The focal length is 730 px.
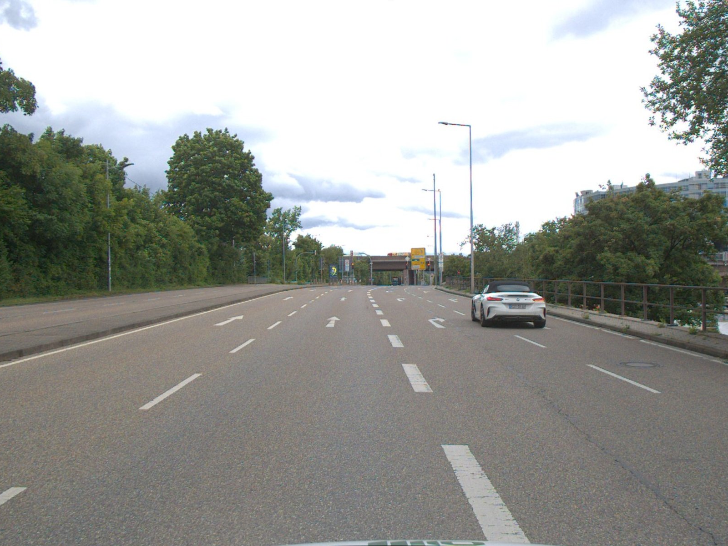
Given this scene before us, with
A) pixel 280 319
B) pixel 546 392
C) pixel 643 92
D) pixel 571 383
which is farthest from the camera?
pixel 280 319

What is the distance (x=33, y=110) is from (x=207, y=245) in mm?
40822

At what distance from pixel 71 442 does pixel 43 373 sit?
16.8 ft

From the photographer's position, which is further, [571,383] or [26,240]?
[26,240]

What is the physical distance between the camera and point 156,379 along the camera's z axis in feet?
35.3

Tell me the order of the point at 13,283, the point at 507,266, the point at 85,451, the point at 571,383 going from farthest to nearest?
1. the point at 507,266
2. the point at 13,283
3. the point at 571,383
4. the point at 85,451

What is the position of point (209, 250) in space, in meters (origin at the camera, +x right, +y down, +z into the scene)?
(-15.73, -2.20, 75.63)

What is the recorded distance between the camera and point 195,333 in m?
19.0

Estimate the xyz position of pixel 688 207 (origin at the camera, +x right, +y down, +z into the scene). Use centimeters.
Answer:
(1392, -269, 3108)

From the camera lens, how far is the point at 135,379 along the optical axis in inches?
425

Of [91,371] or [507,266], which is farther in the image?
[507,266]

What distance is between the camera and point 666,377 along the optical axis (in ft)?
36.5

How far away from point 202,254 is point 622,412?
214ft

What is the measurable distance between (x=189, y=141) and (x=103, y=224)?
39456 mm

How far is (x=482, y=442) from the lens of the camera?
6774 mm

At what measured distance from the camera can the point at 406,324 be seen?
22673 mm

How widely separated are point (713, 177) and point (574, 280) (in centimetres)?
1385

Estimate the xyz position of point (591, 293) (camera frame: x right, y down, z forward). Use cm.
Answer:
(959, 82, 3067)

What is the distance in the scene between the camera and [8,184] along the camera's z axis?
3451 centimetres

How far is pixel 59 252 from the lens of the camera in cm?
3998

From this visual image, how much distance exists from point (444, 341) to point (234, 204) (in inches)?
2445

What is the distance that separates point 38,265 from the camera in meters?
37.5

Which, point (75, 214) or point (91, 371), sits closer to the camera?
point (91, 371)
